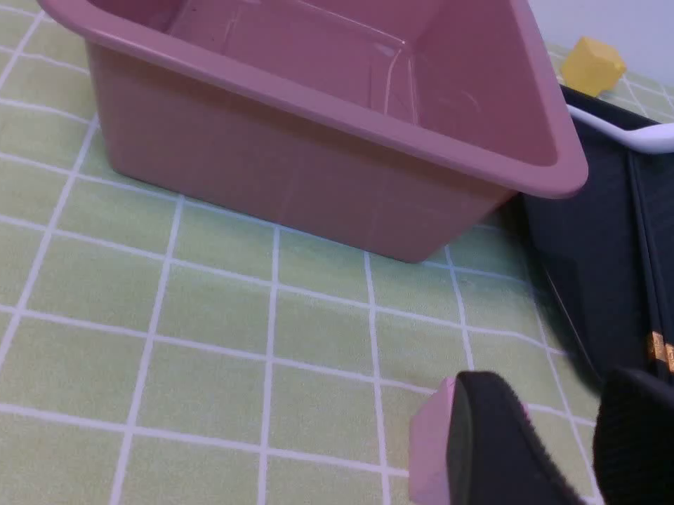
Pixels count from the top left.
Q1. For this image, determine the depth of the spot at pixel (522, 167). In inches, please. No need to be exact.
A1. 10 in.

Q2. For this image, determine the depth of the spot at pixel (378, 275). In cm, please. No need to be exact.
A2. 31 cm.

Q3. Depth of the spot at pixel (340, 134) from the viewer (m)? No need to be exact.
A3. 0.25 m.

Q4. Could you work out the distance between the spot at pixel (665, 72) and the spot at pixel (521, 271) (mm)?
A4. 431 mm.

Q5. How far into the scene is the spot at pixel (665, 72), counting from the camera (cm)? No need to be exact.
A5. 67 cm.

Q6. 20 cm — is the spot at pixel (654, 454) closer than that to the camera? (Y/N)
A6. Y.

